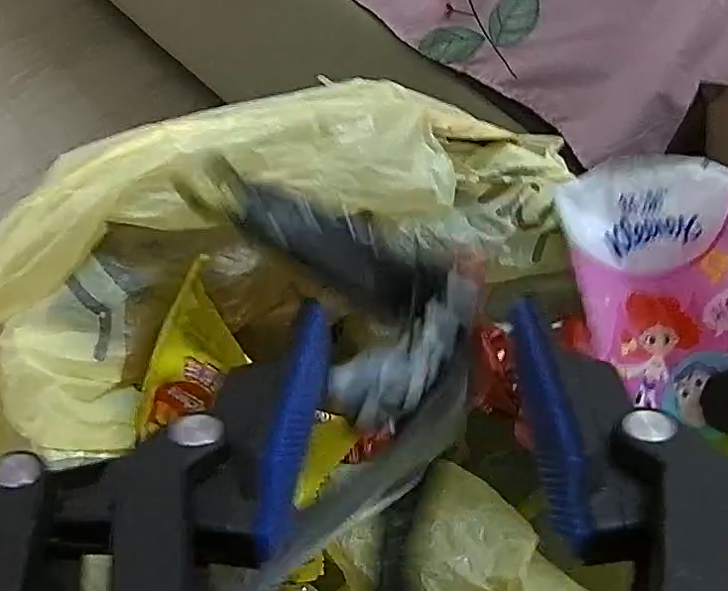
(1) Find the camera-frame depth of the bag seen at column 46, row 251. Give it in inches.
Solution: 4.9 inches
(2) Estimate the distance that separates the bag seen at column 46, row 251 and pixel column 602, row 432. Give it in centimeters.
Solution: 11.7 centimeters
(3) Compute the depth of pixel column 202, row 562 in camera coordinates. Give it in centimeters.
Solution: 6.9 centimeters
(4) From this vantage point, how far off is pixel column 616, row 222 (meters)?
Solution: 0.161 meters
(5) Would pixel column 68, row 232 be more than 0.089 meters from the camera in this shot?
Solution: yes
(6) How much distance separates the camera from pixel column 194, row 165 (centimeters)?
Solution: 13.4 centimeters
